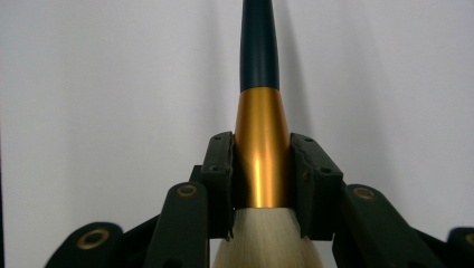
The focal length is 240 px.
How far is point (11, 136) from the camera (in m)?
0.177
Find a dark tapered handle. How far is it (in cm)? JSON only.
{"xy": [261, 66], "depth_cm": 9.2}
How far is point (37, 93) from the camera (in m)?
0.184
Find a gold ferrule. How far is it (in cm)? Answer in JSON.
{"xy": [262, 181], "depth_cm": 8.1}
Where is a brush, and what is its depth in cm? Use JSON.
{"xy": [267, 245], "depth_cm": 6.8}
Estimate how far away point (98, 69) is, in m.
0.187
